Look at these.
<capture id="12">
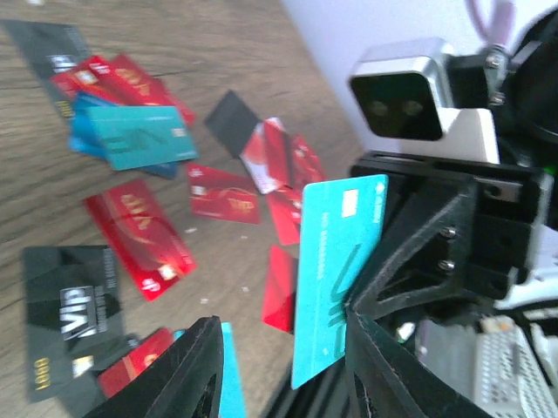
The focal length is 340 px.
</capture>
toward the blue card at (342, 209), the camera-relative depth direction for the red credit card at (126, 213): closer
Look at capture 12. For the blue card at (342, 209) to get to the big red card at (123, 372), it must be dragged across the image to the left.
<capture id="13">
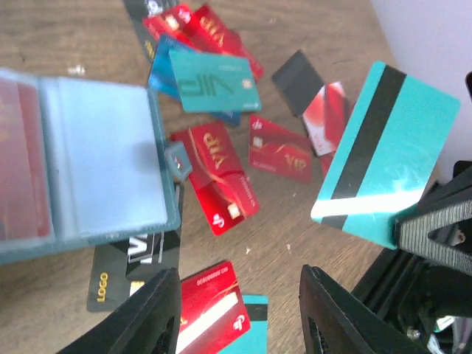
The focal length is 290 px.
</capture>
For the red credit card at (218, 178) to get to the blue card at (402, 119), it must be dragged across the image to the right.
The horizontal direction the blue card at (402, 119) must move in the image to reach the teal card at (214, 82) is left.
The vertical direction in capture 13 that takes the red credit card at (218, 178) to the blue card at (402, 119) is up.
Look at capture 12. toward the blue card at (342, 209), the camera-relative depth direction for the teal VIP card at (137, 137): closer
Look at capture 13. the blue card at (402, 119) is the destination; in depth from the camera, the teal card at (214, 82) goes closer
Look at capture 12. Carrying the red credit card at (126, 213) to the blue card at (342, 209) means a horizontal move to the right in the frame.
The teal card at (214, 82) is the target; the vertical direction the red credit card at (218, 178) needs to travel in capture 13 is up.
